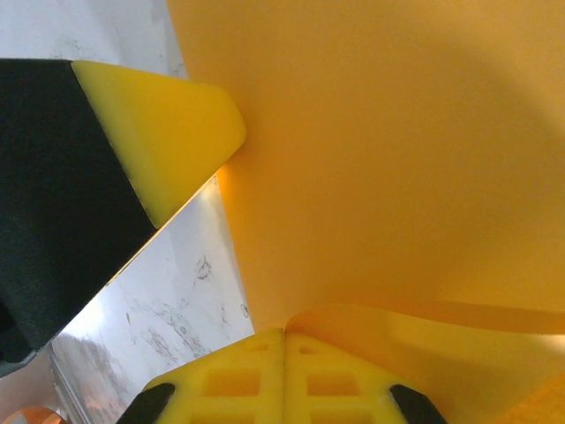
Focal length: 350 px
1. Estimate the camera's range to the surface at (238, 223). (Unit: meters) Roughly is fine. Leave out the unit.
0.11
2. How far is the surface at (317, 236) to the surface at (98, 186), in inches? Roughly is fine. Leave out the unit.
2
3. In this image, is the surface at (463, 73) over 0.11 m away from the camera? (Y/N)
N.
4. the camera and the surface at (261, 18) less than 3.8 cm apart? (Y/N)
N.
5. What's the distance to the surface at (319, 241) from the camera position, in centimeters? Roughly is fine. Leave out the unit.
9
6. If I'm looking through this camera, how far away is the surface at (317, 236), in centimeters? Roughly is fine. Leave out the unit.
9
